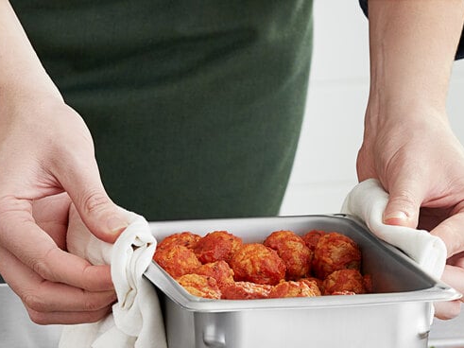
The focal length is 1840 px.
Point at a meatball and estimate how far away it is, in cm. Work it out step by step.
Position in the image: (257, 265)
Endpoints: (232, 258), (284, 270)
Size in pixels = sqrt((284 - 232)^2 + (270 - 258)^2) = 53 px
Actual size: about 3.3 cm
Depth = focal length * actual size / size in pixels = 1840 * 3.3 / 53 = 114.6 cm
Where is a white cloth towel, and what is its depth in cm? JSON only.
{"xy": [130, 292], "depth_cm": 107.6}
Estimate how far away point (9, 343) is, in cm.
134.7
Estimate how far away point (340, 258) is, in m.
1.14
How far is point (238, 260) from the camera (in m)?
1.12
